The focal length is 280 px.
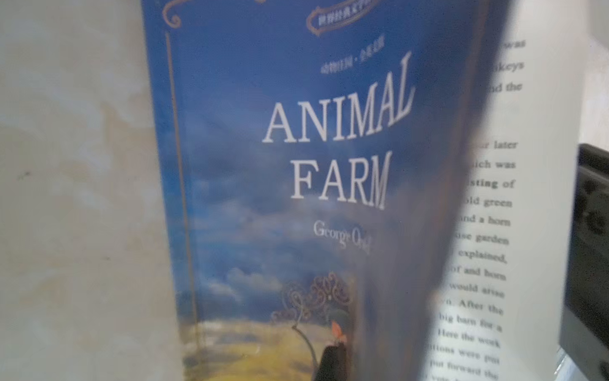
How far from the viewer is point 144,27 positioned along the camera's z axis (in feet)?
0.318

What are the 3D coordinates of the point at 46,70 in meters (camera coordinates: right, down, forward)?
(-0.073, -0.032, 0.089)

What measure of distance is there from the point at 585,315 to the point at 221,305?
140 millimetres

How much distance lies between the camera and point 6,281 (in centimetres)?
9.4

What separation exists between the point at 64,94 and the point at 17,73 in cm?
1.0

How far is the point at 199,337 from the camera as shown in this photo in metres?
0.126

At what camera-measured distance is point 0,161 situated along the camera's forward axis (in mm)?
88

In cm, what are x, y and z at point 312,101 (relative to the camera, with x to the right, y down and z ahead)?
(0.4, -3.3, 11.3)

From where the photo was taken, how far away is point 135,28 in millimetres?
95

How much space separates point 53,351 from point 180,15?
0.112 metres

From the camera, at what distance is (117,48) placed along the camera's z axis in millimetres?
94

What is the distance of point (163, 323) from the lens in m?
0.118

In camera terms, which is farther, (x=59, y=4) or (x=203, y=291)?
(x=203, y=291)

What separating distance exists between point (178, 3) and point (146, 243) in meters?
0.079

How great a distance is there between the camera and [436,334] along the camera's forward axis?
126mm

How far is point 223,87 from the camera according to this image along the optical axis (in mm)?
107

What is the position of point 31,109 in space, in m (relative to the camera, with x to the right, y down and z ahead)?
(-0.077, -0.022, 0.089)

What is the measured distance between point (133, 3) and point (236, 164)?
0.057 meters

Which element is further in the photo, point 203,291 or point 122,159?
point 203,291
